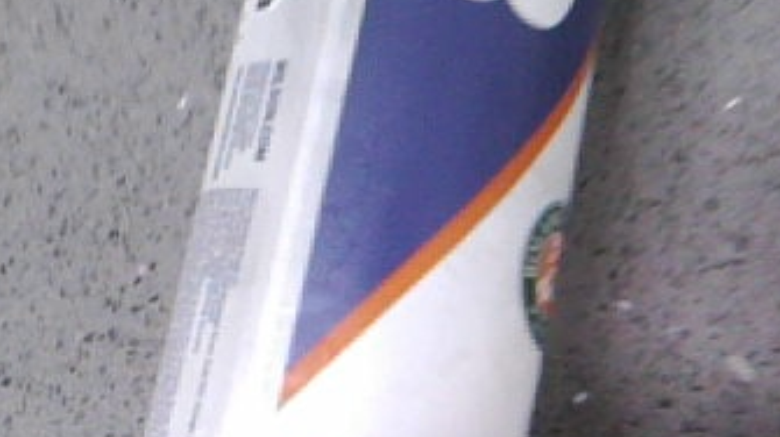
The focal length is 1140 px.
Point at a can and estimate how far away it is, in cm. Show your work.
Position in the image: (348, 384)
Edge pixels: (179, 293), (539, 357)
Span in the image = sqrt((539 - 179)^2 + (357 - 293)^2) = 366 px
Actual span ≈ 6.9 cm
Distance = focal length * actual span / span in the image = 1140 * 6.9 / 366 = 21.5 cm
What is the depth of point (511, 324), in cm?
21.7
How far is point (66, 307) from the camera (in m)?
0.279
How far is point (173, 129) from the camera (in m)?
0.284
